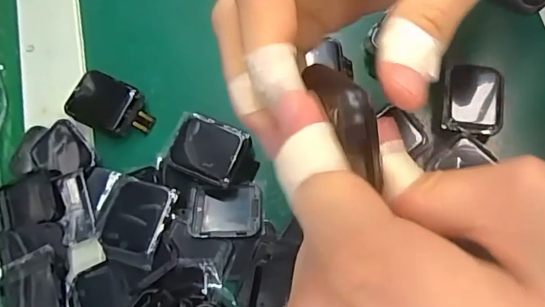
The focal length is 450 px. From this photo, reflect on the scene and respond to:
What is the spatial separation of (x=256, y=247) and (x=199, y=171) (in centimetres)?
5.4

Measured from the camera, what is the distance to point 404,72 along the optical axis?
119mm

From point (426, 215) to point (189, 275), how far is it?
167mm

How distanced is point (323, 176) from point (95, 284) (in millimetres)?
218

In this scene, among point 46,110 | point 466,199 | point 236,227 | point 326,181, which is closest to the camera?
point 326,181

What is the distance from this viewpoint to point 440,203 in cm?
11.7

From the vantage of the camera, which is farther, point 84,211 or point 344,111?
point 84,211

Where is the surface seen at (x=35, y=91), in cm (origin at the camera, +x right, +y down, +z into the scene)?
(-14.8, -4.0, 30.8)

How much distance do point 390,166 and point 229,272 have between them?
160mm

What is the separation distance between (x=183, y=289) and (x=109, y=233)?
5.0 centimetres

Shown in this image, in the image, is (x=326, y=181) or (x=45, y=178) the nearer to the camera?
(x=326, y=181)

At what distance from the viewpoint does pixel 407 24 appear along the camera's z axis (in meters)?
0.124

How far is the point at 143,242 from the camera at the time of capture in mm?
256

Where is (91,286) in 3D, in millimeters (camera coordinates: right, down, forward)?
(-97, 72, 265)

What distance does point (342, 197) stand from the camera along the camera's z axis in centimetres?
8.5

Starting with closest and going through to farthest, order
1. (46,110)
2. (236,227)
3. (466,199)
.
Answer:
(466,199)
(236,227)
(46,110)

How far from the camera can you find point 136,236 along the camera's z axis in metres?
0.258

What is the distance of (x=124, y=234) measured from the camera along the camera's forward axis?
259 mm

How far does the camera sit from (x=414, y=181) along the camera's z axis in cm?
12.2

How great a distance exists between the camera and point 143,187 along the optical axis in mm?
268

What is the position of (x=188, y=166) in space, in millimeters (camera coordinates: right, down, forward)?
(-46, 7, 264)

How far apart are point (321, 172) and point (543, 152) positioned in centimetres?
22.3

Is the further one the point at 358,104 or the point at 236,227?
the point at 236,227
